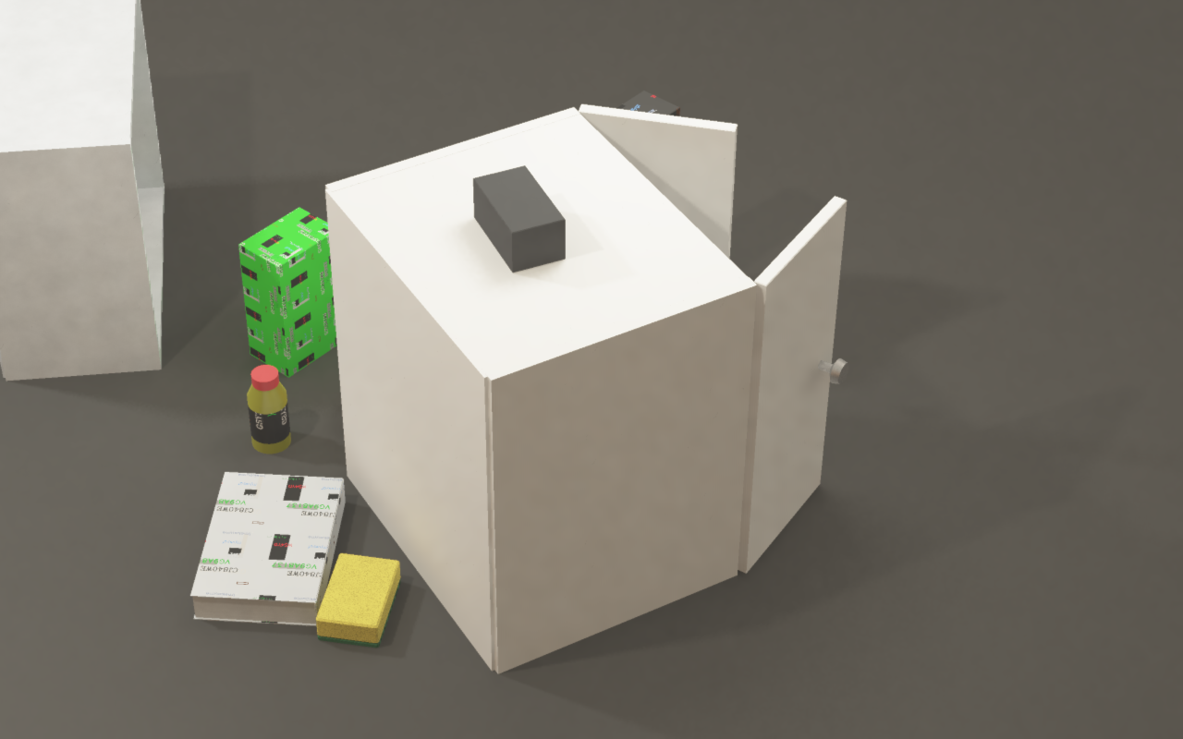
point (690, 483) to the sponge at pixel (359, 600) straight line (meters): 0.4
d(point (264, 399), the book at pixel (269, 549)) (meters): 0.2
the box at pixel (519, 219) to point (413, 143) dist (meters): 0.9
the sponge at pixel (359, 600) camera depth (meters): 2.5
